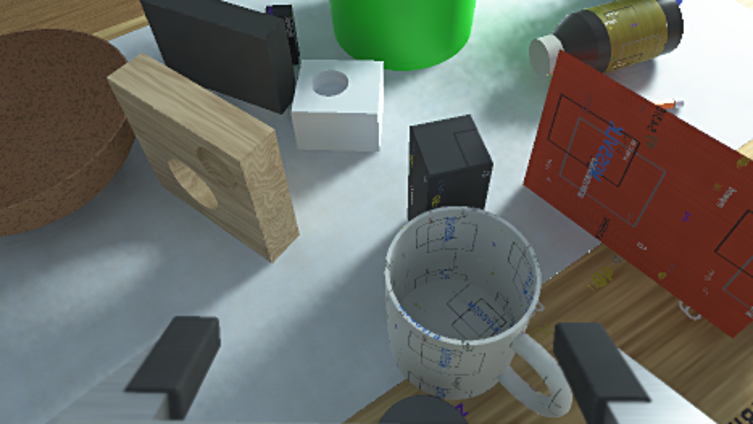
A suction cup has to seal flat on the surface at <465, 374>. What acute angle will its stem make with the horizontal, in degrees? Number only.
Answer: 1
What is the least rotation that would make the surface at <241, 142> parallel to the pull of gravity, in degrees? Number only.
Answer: 90
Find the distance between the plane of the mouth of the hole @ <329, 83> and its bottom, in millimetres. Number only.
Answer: 13
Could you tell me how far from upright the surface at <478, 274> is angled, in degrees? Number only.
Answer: 2
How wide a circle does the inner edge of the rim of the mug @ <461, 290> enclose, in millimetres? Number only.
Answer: 72
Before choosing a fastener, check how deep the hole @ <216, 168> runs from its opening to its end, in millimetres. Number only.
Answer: 4
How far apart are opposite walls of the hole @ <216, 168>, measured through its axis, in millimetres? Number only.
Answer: 31
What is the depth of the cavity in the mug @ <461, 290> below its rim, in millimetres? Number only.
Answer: 75
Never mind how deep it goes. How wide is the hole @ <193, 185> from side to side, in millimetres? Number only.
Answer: 43
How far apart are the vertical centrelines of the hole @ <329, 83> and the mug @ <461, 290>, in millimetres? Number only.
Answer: 191
